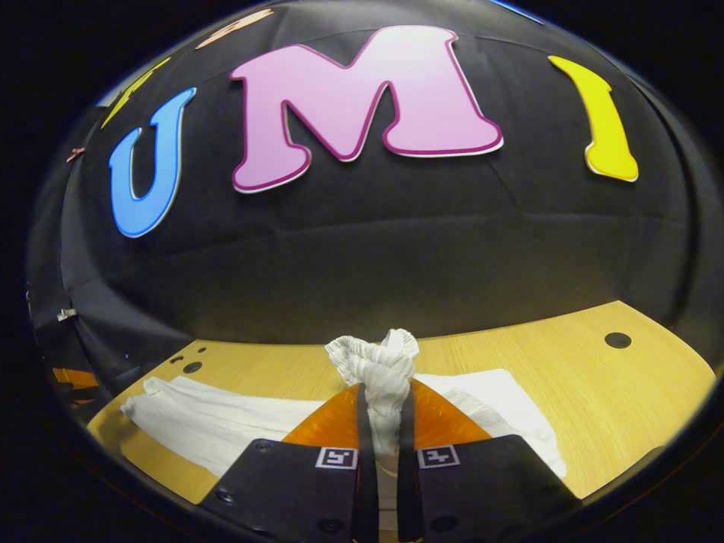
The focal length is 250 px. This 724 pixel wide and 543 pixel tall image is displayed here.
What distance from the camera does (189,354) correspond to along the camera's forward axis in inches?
19.33

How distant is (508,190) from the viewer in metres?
0.274

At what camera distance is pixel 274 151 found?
0.942ft

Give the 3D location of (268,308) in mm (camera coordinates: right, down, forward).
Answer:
(-181, 80, 433)

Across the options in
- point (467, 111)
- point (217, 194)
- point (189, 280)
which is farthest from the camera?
point (189, 280)

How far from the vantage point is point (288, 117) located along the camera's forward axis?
0.265 metres

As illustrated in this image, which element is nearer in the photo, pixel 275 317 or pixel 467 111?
pixel 467 111

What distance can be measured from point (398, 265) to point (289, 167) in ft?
0.744

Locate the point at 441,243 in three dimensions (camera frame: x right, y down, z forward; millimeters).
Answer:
(112, -46, 327)

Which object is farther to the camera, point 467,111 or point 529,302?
point 529,302

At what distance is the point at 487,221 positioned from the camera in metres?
0.301

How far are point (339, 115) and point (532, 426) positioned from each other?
1.597 feet

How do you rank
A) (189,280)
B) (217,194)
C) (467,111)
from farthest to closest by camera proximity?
(189,280), (217,194), (467,111)

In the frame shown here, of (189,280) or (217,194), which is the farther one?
(189,280)

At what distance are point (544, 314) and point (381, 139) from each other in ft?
1.469

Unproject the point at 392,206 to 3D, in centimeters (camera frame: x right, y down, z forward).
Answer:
(4.0, -10.0, 31.1)

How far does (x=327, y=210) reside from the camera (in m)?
0.325

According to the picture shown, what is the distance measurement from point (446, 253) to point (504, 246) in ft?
0.301

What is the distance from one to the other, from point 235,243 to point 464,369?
0.433 m

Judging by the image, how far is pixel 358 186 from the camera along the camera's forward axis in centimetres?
30.4

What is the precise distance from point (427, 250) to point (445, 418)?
0.921ft

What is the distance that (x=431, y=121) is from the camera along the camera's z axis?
0.249 m

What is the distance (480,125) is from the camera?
0.238 meters
